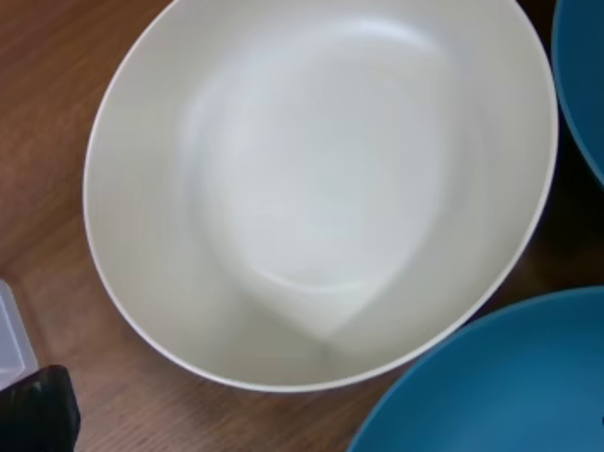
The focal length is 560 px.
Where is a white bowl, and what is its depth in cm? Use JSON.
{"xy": [324, 136], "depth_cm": 27.7}
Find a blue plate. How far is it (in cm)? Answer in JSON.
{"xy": [485, 430], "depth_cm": 20.6}
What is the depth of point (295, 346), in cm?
23.1
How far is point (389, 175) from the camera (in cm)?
26.1
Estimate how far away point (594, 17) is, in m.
0.232
